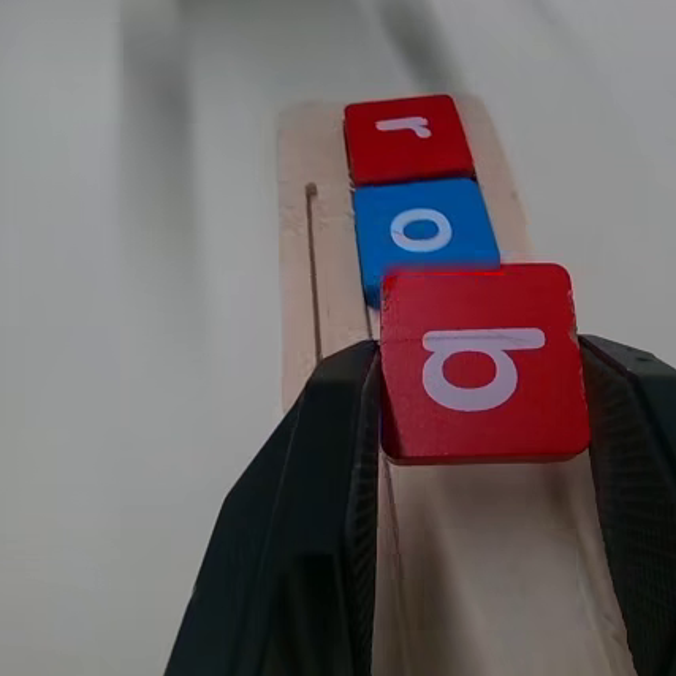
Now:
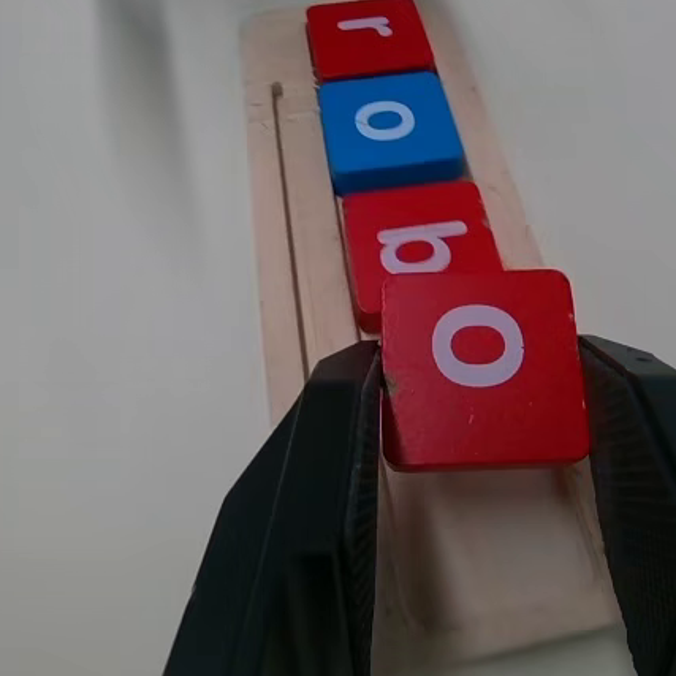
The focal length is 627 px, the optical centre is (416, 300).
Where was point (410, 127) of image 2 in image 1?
[447, 238]
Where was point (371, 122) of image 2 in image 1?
[406, 232]
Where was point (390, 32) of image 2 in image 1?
[429, 134]
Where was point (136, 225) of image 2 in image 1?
[162, 330]
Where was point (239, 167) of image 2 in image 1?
[270, 270]
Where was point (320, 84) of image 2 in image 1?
[356, 187]
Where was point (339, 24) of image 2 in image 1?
[377, 124]
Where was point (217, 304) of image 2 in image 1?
[240, 421]
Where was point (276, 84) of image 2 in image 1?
[310, 185]
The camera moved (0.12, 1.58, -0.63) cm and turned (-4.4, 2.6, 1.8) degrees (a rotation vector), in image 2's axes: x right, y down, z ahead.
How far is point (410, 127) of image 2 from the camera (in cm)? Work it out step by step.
Match in image 1: (447, 238)
Lens distortion: small
Corrected for the turn = (447, 238) rotated by (4.4, -2.6, -1.8) degrees = (416, 189)
Shift in y = 189 - 127 = 62 px
Pixels from centre = 189 - 300 = -111 px
Depth = (focal length * move down - pixels from centre * move ahead) / shift = (627 * 1.58 - (-111) * (-0.63)) / 62 = (990.66 - 69.93) / 62 = 920.73 / 62 = 14.9 cm
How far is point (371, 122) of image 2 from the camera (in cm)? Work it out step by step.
Match in image 1: (406, 232)
Lens distortion: small
Corrected for the turn = (406, 232) rotated by (4.4, -2.6, -1.8) degrees = (374, 183)
Shift in y = 183 - 122 = 61 px
Pixels from centre = 183 - 300 = -117 px
Depth = (focal length * move down - pixels from centre * move ahead) / shift = (627 * 1.58 - (-117) * (-0.63)) / 61 = (990.66 - 73.71) / 61 = 916.95 / 61 = 15.0 cm
